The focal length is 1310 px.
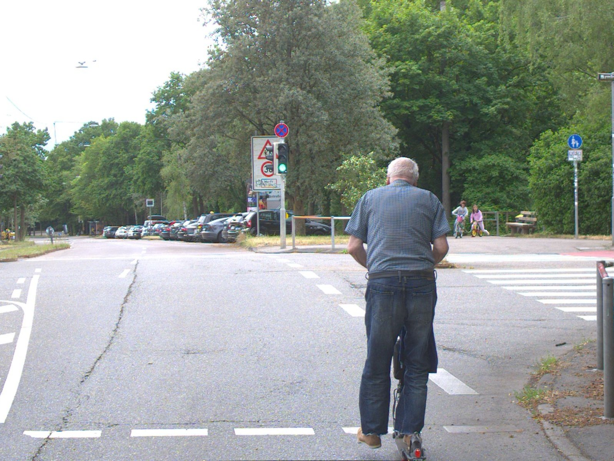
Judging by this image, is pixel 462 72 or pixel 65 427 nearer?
pixel 65 427

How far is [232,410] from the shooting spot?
383 inches

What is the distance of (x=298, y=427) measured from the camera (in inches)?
356

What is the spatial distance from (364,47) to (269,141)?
16.1ft

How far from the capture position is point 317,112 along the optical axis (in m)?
45.1

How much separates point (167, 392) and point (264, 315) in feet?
20.1

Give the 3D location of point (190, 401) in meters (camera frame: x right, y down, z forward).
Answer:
(-0.89, 1.30, 10.03)

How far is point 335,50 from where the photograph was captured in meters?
45.9

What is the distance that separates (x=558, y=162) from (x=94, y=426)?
34.1m

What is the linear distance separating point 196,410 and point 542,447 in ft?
8.84

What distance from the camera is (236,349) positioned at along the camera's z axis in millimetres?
13525

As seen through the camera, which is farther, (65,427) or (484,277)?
(484,277)

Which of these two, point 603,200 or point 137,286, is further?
point 603,200

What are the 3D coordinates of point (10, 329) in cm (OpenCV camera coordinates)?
(-341, 113, 1515)

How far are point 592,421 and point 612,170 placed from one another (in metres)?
30.5

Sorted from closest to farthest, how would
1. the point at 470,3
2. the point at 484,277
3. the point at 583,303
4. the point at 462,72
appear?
the point at 583,303 → the point at 484,277 → the point at 462,72 → the point at 470,3

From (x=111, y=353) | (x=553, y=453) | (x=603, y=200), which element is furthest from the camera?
(x=603, y=200)

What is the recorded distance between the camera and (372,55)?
4655cm

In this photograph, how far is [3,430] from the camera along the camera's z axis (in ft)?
29.4

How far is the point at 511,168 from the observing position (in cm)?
5436

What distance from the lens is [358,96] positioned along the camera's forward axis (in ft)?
151

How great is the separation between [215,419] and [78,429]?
0.98 m

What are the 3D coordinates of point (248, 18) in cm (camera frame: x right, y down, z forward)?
(-215, -771, 4822)
